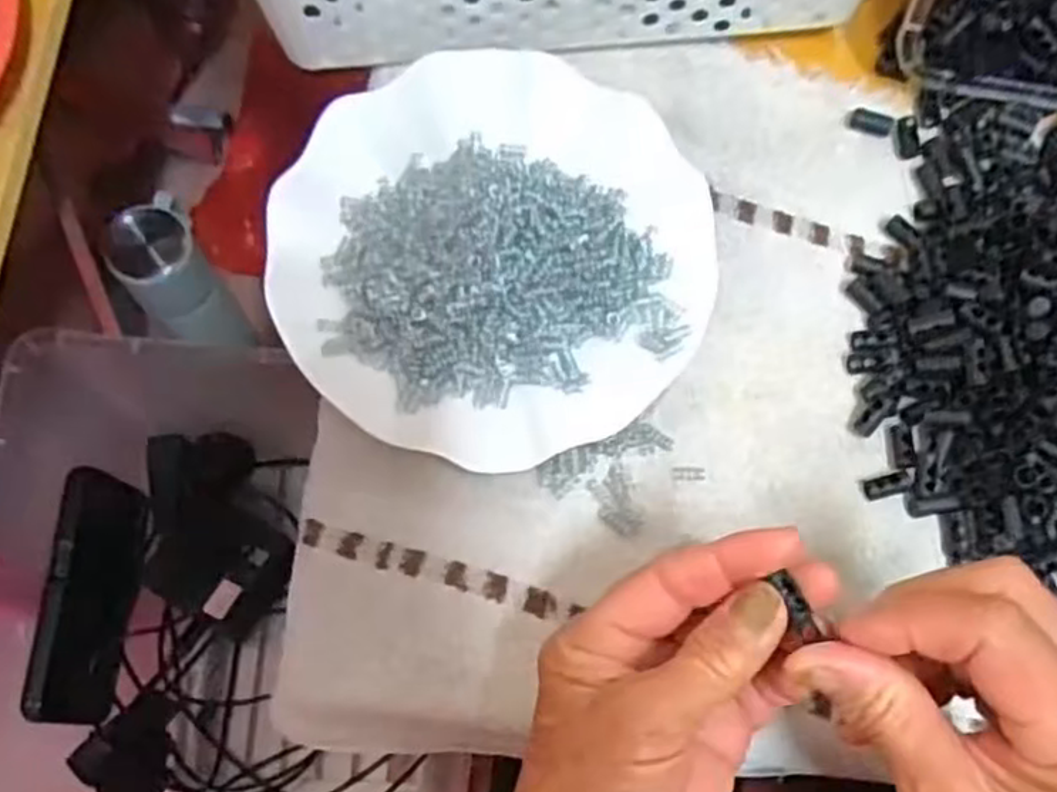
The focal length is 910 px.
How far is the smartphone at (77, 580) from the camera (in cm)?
60.1
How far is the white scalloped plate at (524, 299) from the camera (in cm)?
39.3
